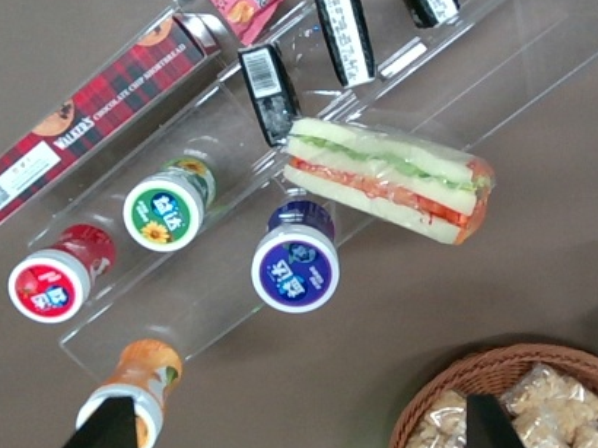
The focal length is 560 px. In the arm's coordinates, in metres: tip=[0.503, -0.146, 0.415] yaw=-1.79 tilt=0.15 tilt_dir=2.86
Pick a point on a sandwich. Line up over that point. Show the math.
Sandwich: at (428, 187)
Going straight down, the gripper lands at: (331, 191)
Offset right in the image ≈ 0.058 m
Offset up in the image ≈ 0.012 m
Image right, in the arm's axes = (cos(yaw), sin(yaw)) = (cos(-1.79), sin(-1.79)) = (-0.217, -0.976)
Image up, in the arm's axes = (-sin(yaw), cos(yaw)) = (0.976, -0.217)
Move = offset right × image right + offset up × image up = 0.058 × (-0.217, -0.976) + 0.012 × (0.976, -0.217) = (-0.001, -0.059) m
Target = tip + move = (0.503, -0.146) + (-0.001, -0.059) = (0.502, -0.205) m
Length of the move = √((-0.001)² + (-0.059)²) = 0.059 m
Lined up to begin with (within 0.02 m)? 0.059 ≥ 0.02, so no
